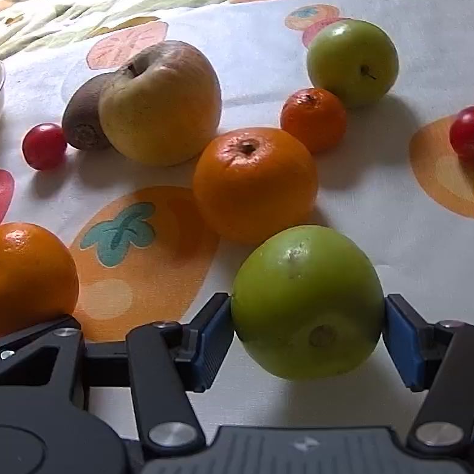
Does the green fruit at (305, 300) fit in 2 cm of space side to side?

no

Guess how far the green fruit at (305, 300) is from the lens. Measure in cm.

I'd estimate 12 cm.

